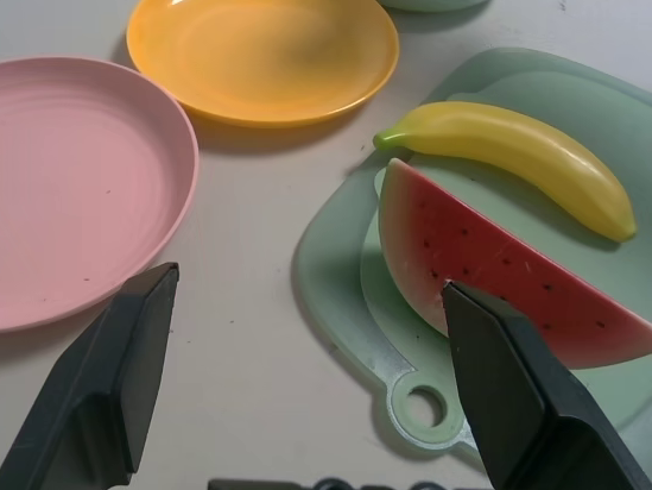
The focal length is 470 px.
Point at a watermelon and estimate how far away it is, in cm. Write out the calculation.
Location: (498, 275)
Endpoints: (384, 220), (603, 364)
Span in the image = √((603 − 384)² + (364 − 220)²) = 262 px
Actual span ≈ 10.5 cm
Depth = focal length × actual span ÷ span in the image = 470 × 10.5 ÷ 262 = 18.8 cm
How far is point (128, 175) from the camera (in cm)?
28.0
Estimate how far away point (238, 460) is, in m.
0.20
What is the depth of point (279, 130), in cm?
31.5
